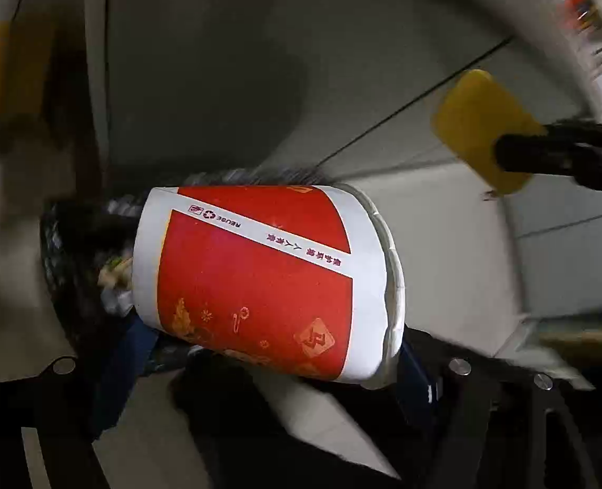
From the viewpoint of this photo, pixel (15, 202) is 52.7 cm away.
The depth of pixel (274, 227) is 9.2 cm.
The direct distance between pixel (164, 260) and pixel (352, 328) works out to 5.6 cm.
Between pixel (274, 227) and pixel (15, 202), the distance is 78.4 cm.
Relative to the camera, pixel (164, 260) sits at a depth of 8.6 cm.
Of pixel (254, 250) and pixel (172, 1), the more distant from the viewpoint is pixel (172, 1).
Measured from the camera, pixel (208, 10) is 13.7 cm away.
